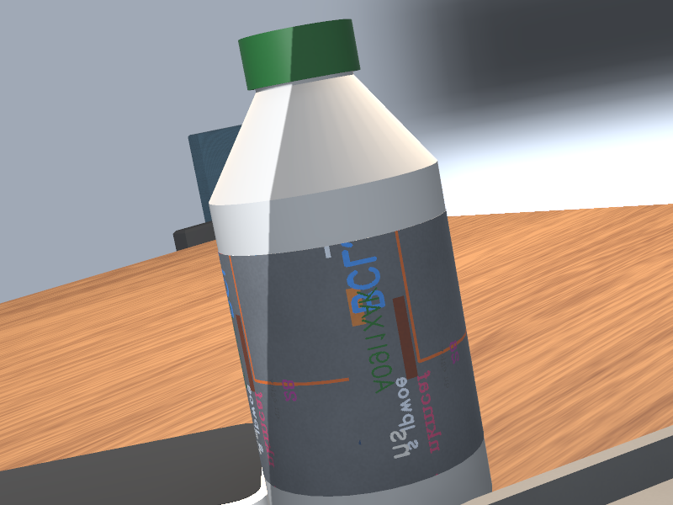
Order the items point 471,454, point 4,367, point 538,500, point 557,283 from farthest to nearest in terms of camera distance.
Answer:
point 4,367, point 557,283, point 471,454, point 538,500

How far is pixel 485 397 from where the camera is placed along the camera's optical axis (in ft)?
1.197

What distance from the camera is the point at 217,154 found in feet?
10.351

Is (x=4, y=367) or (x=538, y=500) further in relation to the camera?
(x=4, y=367)

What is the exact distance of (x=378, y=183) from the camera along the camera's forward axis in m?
0.251

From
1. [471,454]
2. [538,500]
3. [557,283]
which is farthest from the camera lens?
[557,283]

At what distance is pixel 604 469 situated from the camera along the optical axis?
0.838 feet

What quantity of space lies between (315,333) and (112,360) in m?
0.302

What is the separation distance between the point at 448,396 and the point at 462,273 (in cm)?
33.0

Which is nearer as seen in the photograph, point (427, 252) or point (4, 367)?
point (427, 252)

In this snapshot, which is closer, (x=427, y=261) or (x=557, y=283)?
(x=427, y=261)

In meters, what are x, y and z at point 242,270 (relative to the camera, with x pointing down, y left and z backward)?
(0.005, 0.023, -0.262)

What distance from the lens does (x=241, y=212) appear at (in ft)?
0.842

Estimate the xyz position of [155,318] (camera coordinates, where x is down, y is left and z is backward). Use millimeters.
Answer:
(39, 108, -626)

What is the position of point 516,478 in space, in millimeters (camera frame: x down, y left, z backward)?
(62, -50, -290)

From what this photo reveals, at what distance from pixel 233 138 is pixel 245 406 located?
9.297ft

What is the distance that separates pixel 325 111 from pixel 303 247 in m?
0.035

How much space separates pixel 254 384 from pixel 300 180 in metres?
0.057

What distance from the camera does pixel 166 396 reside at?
444 millimetres

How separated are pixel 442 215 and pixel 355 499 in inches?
2.93

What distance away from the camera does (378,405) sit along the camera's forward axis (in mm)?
256

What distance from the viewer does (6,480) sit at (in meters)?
0.345

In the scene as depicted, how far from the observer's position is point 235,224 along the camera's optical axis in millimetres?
259
